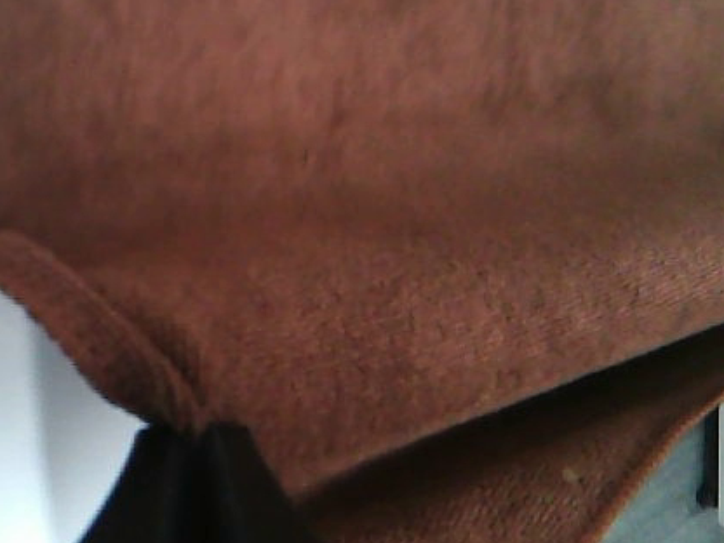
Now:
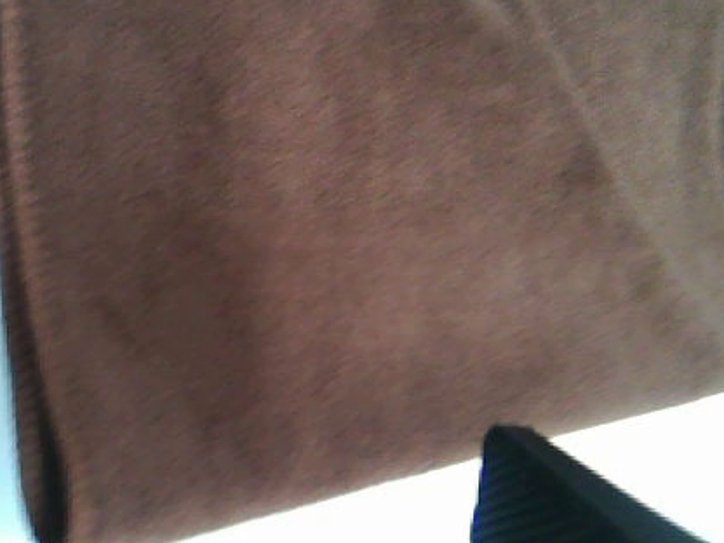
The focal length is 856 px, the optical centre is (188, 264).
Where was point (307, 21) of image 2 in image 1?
out of view
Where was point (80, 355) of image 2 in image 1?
out of view
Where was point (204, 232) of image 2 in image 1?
out of view
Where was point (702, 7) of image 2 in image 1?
out of view
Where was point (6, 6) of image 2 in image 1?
out of view
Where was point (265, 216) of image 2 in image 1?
out of view
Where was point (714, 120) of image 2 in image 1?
out of view
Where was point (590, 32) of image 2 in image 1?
out of view
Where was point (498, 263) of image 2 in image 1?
out of view
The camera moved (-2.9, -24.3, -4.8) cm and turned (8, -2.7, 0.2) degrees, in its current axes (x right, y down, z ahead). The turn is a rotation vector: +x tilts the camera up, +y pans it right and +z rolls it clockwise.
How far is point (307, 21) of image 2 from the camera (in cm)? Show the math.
In image 1: out of view, so can't triangulate
Depth by eye ≈ 21.6 cm
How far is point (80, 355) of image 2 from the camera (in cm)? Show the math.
In image 1: out of view, so can't triangulate
Depth by eye ≈ 18.4 cm
